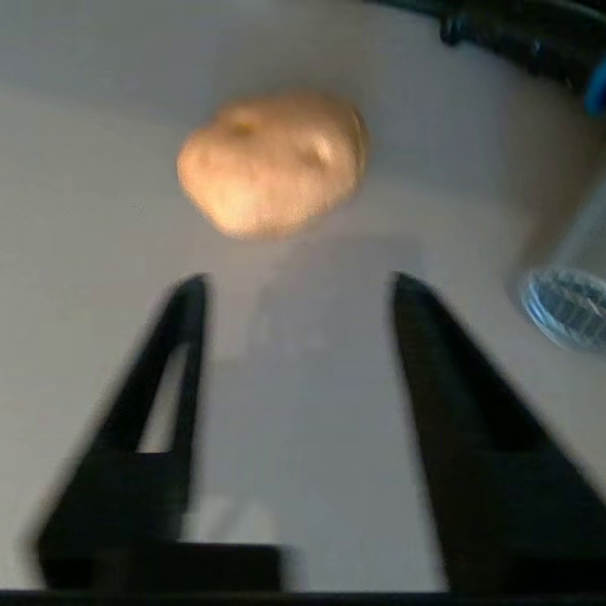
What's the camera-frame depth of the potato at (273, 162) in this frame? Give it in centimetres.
The camera is 24.2 centimetres from the potato at (273, 162).

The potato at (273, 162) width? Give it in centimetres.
About 8.9 centimetres, judging by the image.

